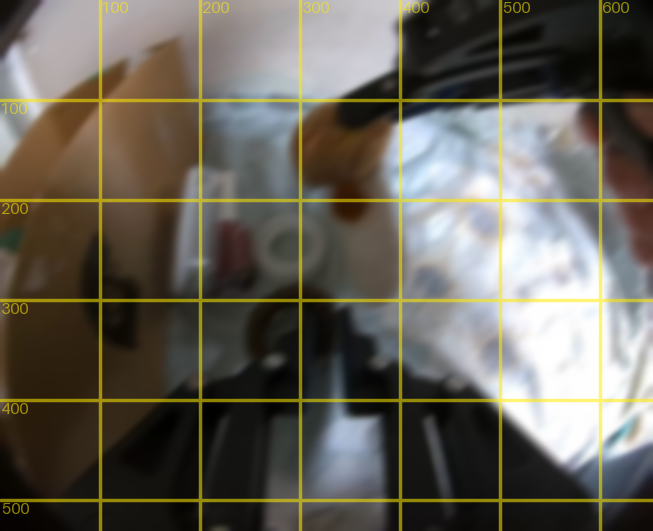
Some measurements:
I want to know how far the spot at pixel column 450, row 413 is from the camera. 57 mm
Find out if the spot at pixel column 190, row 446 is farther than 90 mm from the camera No
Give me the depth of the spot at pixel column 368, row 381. 74 mm
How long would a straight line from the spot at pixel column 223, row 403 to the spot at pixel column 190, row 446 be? 21 mm
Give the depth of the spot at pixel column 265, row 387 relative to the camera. 66 mm
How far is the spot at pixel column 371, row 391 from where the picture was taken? 71 mm
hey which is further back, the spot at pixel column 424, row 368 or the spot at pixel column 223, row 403 The spot at pixel column 424, row 368
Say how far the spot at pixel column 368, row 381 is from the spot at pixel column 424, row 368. 90 mm
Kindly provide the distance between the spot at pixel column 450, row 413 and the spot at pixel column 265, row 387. 56 mm
